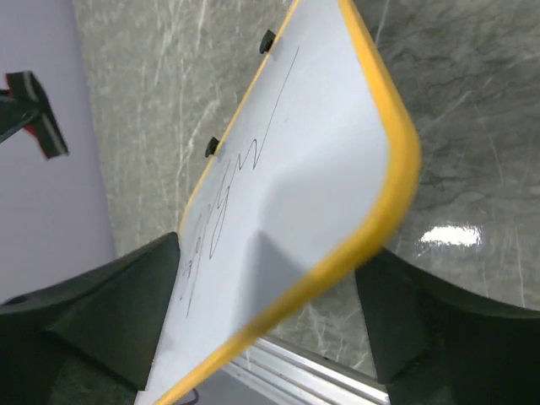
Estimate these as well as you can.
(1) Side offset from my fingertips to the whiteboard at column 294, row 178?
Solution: Right: 0.5 inches.
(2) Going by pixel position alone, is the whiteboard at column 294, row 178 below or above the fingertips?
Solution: Above.
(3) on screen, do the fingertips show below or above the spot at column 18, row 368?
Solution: Above.
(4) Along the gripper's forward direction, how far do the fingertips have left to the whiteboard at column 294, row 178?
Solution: 0.6 inches.
